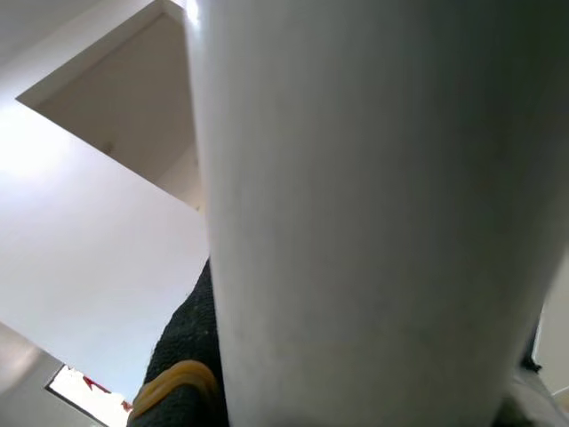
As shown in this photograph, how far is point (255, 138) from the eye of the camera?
0.056 meters

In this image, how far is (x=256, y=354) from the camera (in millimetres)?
65

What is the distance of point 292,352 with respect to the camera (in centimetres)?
6.2

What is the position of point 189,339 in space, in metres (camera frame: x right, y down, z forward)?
(-0.018, 0.025, 0.067)

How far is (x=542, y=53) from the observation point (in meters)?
0.047

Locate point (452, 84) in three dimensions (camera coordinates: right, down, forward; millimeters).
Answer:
(22, -16, 46)

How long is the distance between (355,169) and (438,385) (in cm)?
4.1

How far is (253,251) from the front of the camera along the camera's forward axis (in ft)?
0.198

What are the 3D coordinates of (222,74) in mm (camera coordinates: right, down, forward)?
(-10, -21, 57)

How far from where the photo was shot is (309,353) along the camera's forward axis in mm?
61

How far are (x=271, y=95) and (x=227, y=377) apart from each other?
52 mm

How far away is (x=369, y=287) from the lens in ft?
0.178

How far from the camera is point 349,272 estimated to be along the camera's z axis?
5.4 cm

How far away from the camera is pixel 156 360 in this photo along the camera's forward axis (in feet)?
0.216

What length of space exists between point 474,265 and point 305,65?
1.50 inches

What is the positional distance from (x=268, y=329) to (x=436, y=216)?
0.033m

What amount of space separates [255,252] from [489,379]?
0.047 m
